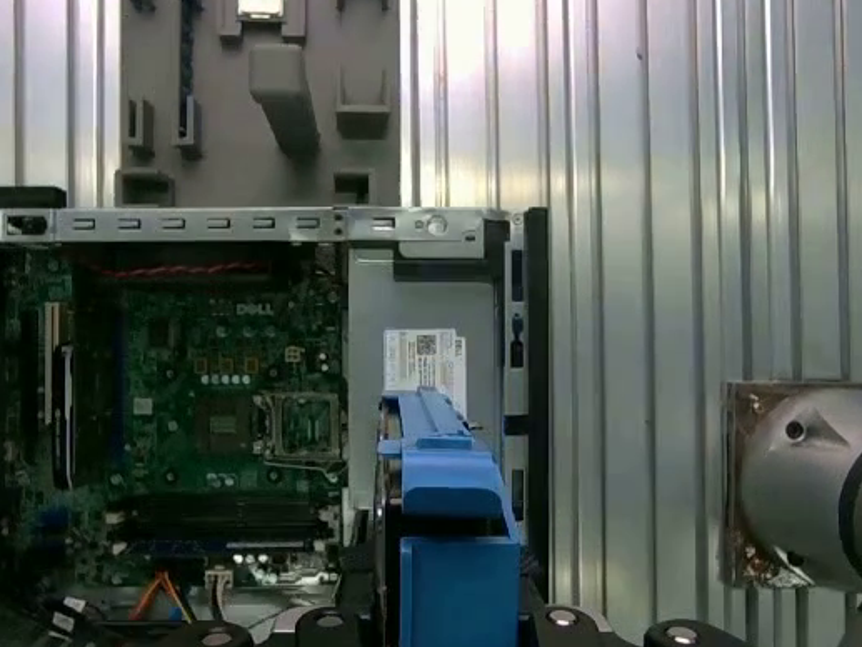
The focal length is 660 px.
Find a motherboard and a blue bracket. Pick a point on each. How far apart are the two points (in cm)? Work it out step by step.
Motherboard: at (179, 389), depth ≈ 48.0 cm
Blue bracket: at (459, 587), depth ≈ 11.3 cm
Difference across the image ≈ 16.6 cm
Depth difference = 48.0 - 11.3 = 36.7 cm
Straight-line distance = √(difference across the image² + depth difference²) = √(16.6² + 36.7²) = 40.3 cm
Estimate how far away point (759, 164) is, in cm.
52.1
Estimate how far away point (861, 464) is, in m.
0.419
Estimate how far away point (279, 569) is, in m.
0.476
